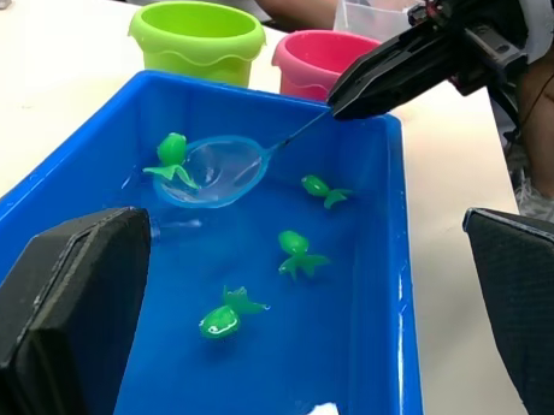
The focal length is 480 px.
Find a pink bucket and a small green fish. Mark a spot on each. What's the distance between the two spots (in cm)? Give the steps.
Pink bucket: at (306, 77), depth: about 33.8 cm
Small green fish: at (314, 185), depth: about 34.8 cm
Difference across the image: about 7.7 cm
Depth difference = 34.8 - 33.8 = 1.0 cm
Straight-line distance = sqrt(difference across the image^2 + depth difference^2) = sqrt(7.7^2 + 1.0^2) = 7.8 cm
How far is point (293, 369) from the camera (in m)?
0.239
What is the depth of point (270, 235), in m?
0.316
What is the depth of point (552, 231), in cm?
7.5
